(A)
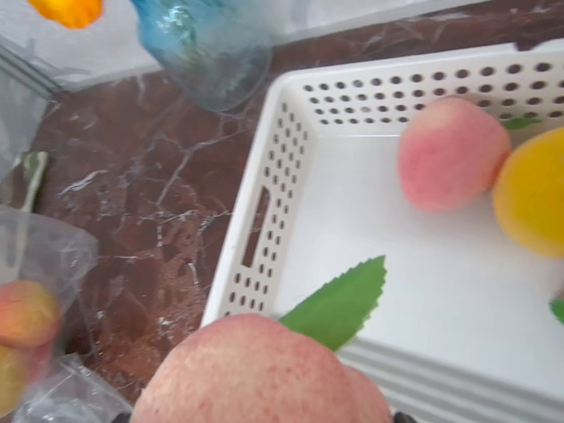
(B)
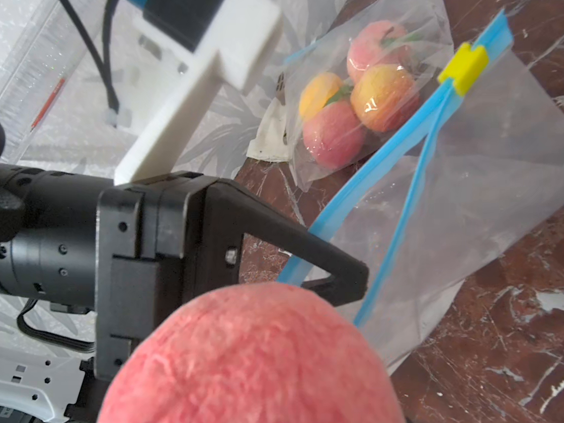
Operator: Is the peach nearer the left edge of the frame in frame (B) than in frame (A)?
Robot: Yes
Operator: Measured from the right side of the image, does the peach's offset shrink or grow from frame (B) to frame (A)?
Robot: Shrink
